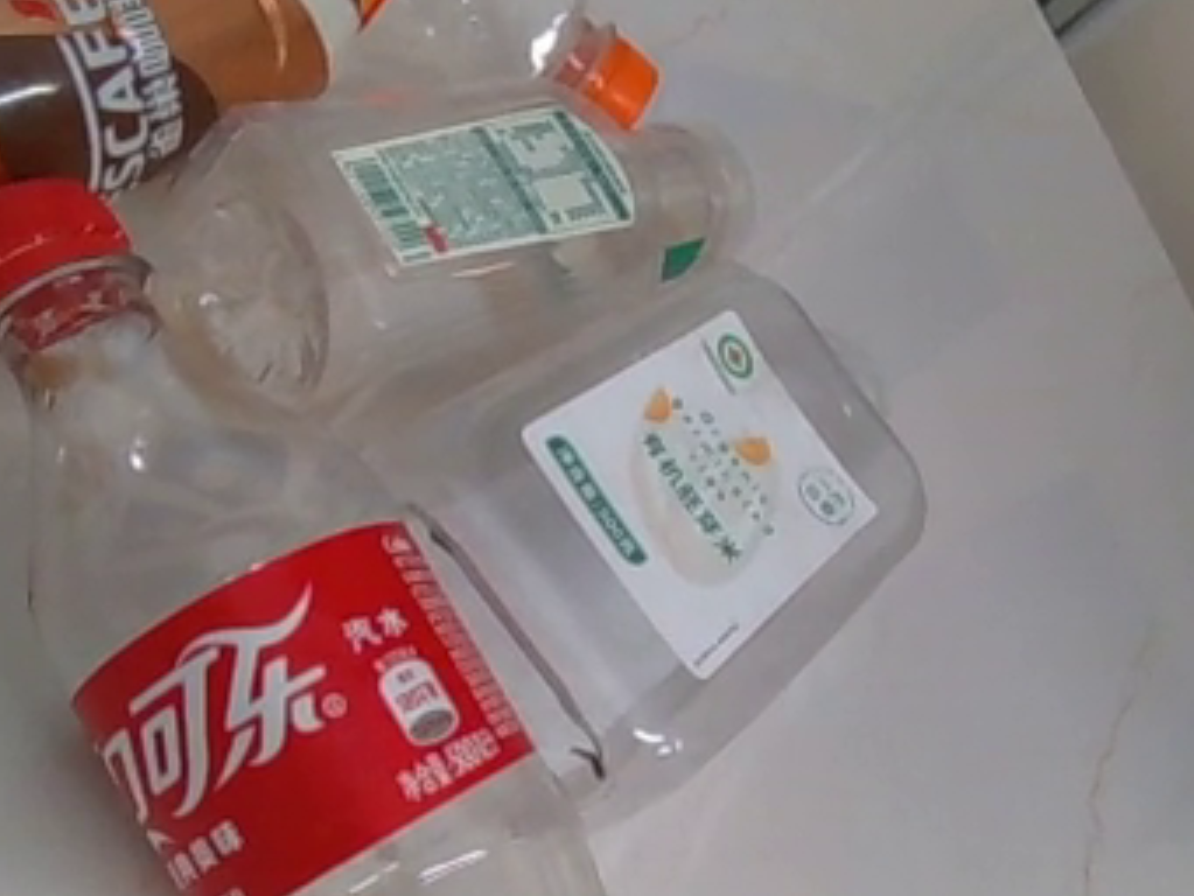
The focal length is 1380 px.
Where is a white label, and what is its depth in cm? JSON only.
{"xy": [691, 470], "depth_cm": 29.5}
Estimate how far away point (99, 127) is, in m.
0.244
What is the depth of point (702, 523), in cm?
28.9
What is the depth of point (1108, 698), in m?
0.463
